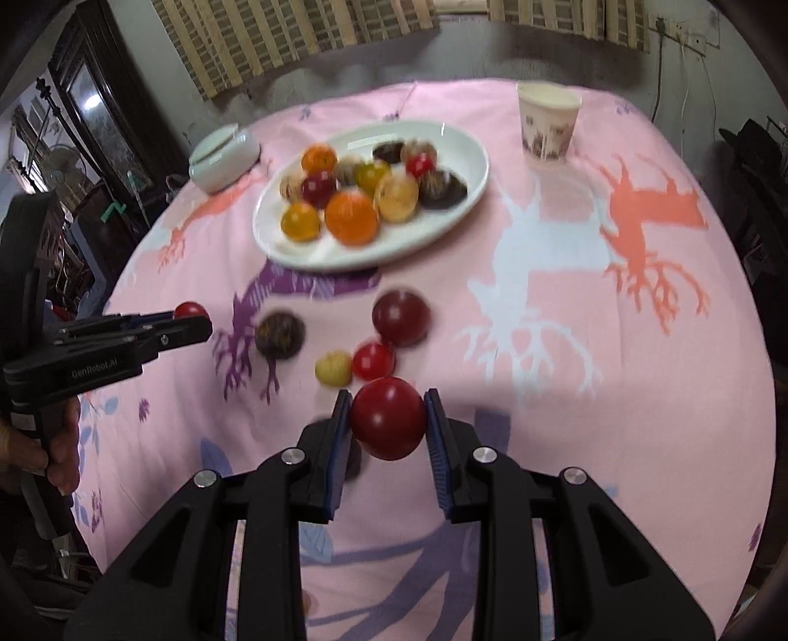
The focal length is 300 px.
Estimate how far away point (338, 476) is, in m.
0.082
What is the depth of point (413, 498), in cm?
16.6
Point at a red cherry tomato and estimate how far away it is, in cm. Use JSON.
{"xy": [387, 417], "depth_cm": 10.5}
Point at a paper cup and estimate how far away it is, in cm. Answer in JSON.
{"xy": [548, 107], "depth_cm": 20.4}
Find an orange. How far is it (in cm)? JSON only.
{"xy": [351, 219], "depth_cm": 24.0}
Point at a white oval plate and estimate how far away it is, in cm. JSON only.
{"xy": [461, 152], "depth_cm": 29.1}
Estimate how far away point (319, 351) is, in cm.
23.3
